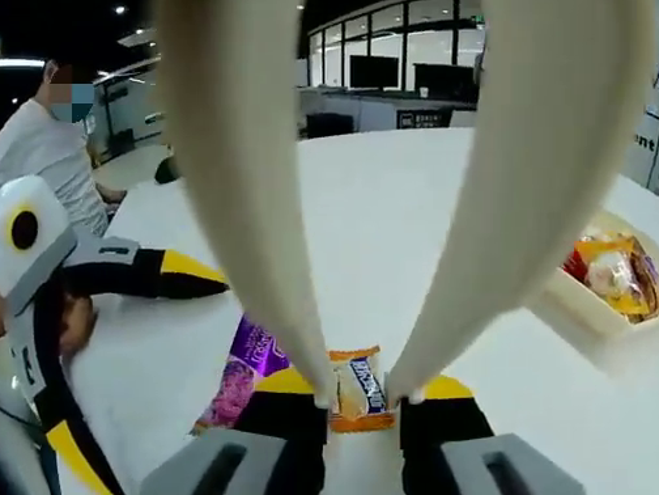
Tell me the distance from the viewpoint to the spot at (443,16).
Roughly 242.8 centimetres.
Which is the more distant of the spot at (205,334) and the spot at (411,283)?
The spot at (411,283) sits farther back.
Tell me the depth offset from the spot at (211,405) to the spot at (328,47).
427.6 centimetres behind.
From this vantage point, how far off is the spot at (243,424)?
6.4 centimetres, roughly.
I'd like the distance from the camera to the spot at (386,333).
15.0 centimetres from the camera.
